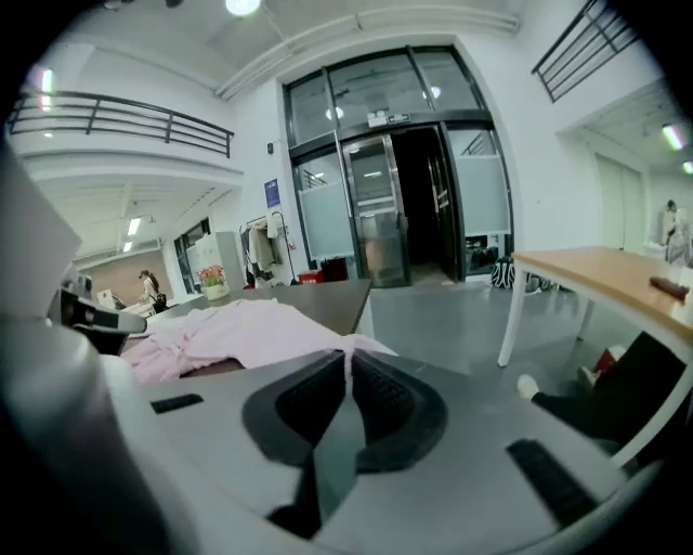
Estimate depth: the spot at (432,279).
8.8 feet.
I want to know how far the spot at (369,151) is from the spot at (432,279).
7.8 feet.
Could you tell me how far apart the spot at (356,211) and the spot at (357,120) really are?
5.4 feet.
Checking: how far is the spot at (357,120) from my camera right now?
7.2 feet.
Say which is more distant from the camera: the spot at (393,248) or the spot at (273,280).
The spot at (273,280).
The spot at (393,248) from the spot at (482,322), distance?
5.3 feet.
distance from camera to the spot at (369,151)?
7.3 feet.
